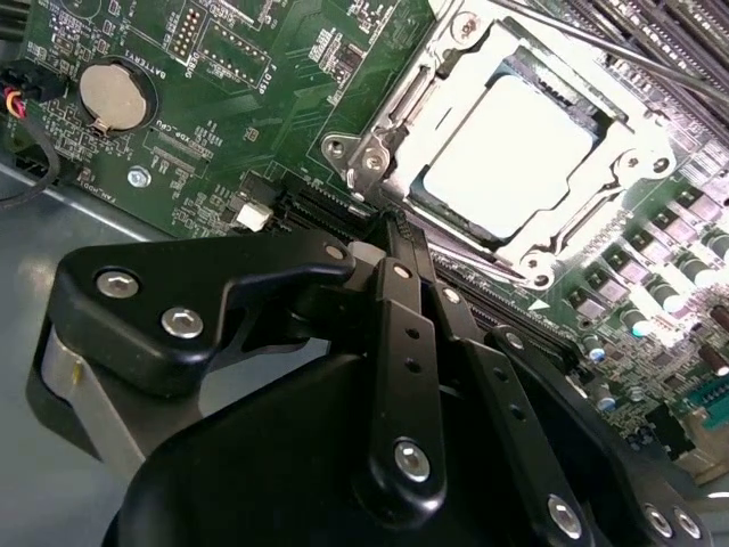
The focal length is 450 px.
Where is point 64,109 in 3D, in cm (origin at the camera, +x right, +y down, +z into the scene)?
(-9.9, -5.3, 14.7)

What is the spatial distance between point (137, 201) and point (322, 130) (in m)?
0.074

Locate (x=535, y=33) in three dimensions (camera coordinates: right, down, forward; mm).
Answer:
(50, -69, 130)

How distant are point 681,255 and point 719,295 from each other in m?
0.029

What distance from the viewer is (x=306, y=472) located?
0.065 m

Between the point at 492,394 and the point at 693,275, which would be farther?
the point at 693,275

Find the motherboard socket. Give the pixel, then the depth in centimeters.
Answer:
[456,80], 13.3 centimeters

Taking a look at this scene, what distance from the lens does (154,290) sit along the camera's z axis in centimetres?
7.7

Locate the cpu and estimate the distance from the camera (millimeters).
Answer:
(507,154), 143 millimeters

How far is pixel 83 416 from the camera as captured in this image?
0.074 metres

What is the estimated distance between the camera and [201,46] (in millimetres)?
136

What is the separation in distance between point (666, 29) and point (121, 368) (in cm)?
16.3

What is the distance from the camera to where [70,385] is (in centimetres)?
7.6

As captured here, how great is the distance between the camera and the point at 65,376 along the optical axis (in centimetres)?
7.5

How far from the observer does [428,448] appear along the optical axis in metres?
0.068

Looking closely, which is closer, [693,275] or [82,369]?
[82,369]

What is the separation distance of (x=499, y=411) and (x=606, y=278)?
114 millimetres

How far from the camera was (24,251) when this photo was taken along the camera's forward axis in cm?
16.3

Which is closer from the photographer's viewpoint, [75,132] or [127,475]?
[127,475]
